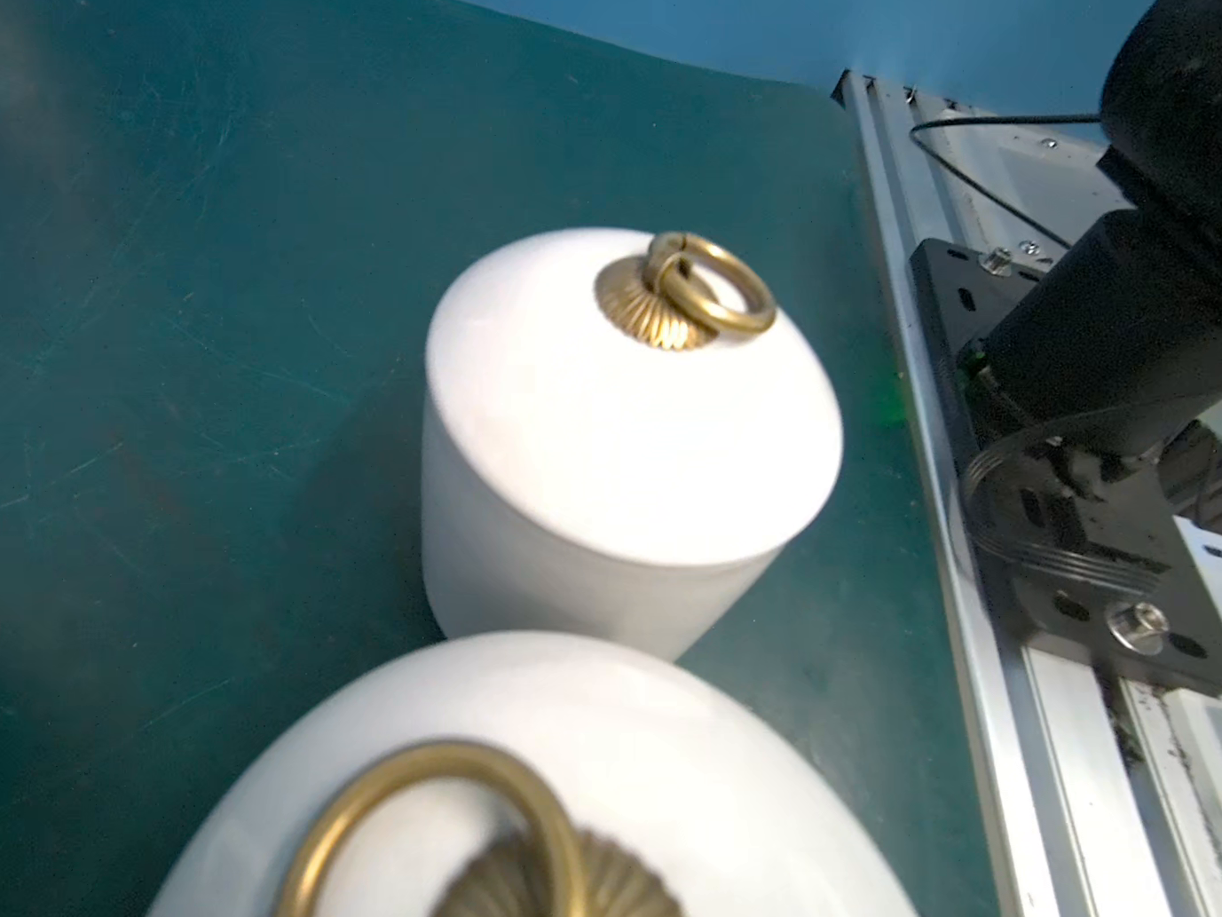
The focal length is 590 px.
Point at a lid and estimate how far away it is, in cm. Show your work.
Pixel: (668, 456)
Endpoints: (447, 291), (817, 512)
Apparent size = √((817 - 447)² + (512 - 291)²) = 431 px
Real size ≈ 7.0 cm
Depth = focal length × real size / apparent size = 590 × 7.0 / 431 = 9.6 cm
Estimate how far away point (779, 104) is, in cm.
36.2
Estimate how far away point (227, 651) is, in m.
0.140
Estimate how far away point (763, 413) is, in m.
0.095
